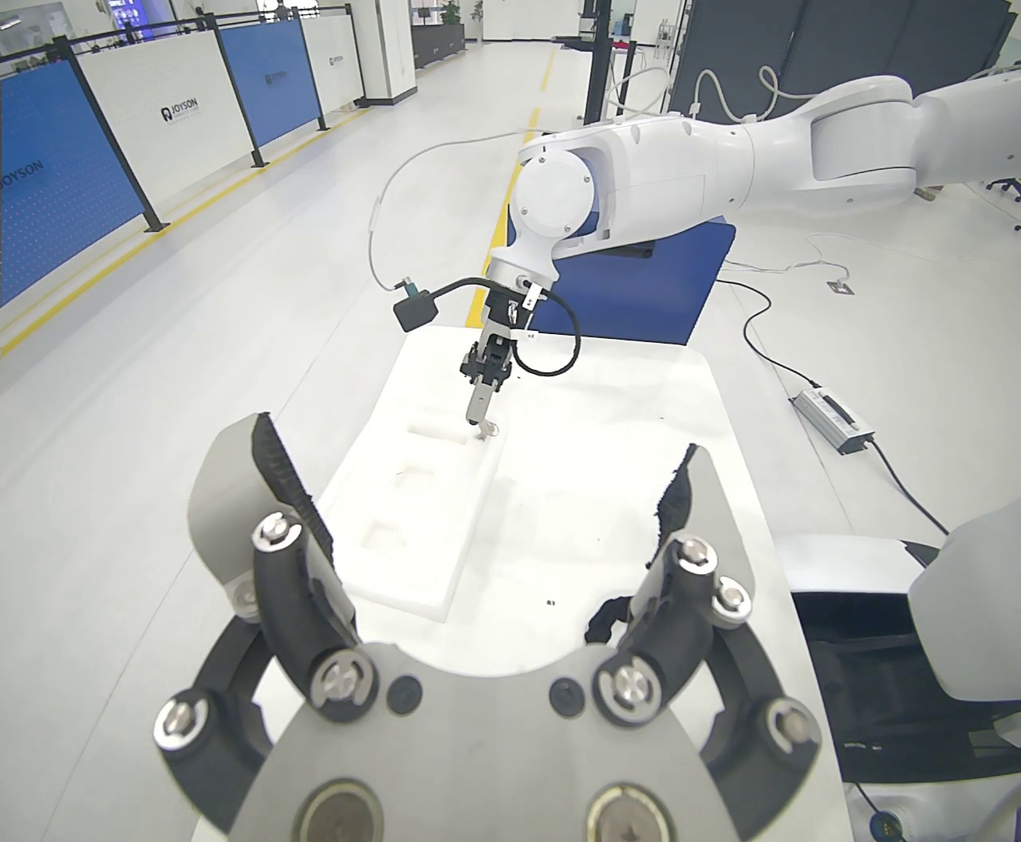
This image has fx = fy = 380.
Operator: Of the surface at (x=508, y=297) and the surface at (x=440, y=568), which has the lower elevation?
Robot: The surface at (x=440, y=568).
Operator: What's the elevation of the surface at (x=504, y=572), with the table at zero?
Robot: ~0 millimeters.
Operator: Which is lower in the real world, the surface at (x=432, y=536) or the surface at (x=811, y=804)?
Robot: The surface at (x=811, y=804).
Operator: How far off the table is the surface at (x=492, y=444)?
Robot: ~35 millimeters.
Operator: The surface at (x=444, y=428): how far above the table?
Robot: ~33 millimeters.
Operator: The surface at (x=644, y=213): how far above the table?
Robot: ~332 millimeters.
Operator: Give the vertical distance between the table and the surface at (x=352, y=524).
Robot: ~37 millimeters.
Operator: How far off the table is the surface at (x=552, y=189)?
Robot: ~356 millimeters.
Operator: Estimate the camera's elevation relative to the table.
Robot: ~465 millimeters.
